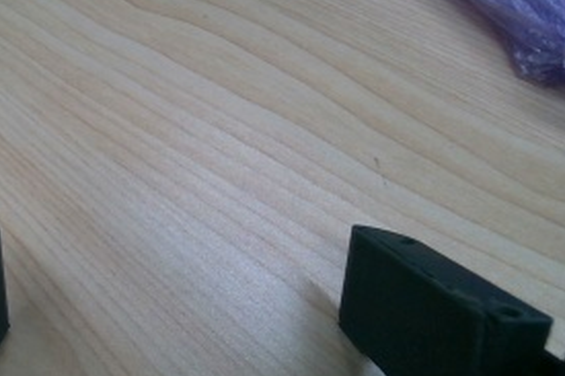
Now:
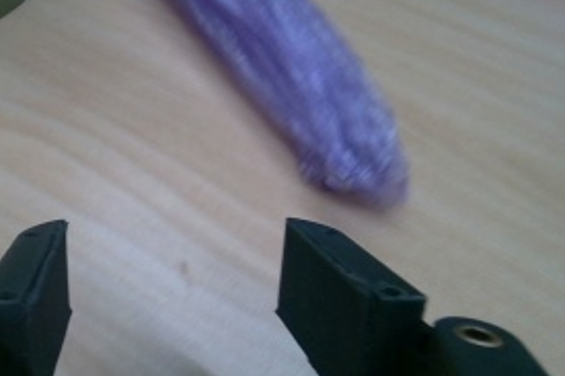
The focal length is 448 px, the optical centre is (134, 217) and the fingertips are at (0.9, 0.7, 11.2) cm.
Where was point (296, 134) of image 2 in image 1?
[516, 13]
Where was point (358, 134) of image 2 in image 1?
out of view
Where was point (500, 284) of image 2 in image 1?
out of view
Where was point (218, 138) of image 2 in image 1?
[404, 26]
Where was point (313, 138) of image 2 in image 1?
[543, 16]
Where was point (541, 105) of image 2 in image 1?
out of view
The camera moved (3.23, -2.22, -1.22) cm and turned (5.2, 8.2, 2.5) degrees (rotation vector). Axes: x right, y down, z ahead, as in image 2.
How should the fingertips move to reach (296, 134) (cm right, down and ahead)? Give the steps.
Same point in image 1: (516, 13)
Lens distortion: small
Corrected for the turn = (516, 13) rotated by (-5.2, -8.2, -2.5) degrees = (399, 64)
Parallax in x = 399 - 296 = 103 px
Pixels from centre = 399 - 134 = 265 px
Depth = (focal length * move right - pixels from centre * move ahead) / parallax = (448 * 3.23 - 265 * (-1.22)) / 103 = (1447.04 - (-323.3)) / 103 = 1770.34 / 103 = 17.2 cm
Right of the camera = (x - centre x) * depth / focal length = (296 - 134) * 17.2 / 448 = 6.2 cm
Down from the camera = (y - centre y) * depth / focal length = (134 - 217) * 17.2 / 448 = -3.2 cm
Offset = (right, down, depth) - fingertips = (6.2, -3.2, 17.2) - (0.9, 0.7, 11.2) = (5.3, -3.9, 6.0) cm
Between the fingers? no
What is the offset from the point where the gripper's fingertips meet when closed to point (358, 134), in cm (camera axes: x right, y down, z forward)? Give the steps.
Same point in image 1: out of view, so can't triangulate
Depth by eye ≈ 16.4 cm
Right of the camera = (x - centre x) * depth / focal length = (358 - 134) * 16.4 / 448 = 8.2 cm
Down from the camera = (y - centre y) * depth / focal length = (134 - 217) * 16.4 / 448 = -3.0 cm
Offset = (right, down, depth) - fingertips = (8.2, -3.0, 16.4) - (0.9, 0.7, 11.2) = (7.3, -3.7, 5.2) cm
Between the fingers? no
